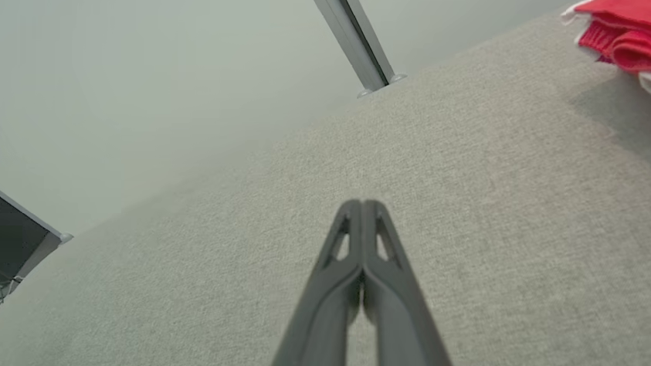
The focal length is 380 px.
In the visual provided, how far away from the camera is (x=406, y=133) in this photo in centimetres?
30.4

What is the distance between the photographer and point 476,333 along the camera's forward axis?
0.533ft

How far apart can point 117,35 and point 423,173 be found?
0.686 m

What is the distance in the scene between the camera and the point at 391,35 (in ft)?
2.113

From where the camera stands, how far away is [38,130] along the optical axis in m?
0.892

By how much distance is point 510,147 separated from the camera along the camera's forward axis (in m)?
0.229

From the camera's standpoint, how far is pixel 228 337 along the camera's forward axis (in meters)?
0.247

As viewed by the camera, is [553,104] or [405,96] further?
[405,96]

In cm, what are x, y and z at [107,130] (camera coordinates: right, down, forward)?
(-46.9, -11.5, 86.5)

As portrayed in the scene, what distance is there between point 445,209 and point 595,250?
0.082 m

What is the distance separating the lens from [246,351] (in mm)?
231

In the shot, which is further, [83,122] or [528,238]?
[83,122]

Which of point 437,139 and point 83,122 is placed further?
point 83,122

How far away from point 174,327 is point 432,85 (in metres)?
0.300

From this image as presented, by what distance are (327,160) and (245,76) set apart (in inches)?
18.00

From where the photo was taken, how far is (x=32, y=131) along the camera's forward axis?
894 millimetres

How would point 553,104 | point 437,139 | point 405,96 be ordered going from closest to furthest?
point 553,104, point 437,139, point 405,96

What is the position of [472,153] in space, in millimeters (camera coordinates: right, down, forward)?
(98, -20, 243)

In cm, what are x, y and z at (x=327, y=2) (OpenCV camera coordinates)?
(0.3, -29.8, 62.8)

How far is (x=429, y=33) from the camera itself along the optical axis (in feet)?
2.071

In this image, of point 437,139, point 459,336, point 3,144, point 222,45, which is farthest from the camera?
point 3,144

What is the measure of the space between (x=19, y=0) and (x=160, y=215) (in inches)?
21.10

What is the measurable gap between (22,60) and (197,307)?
769mm
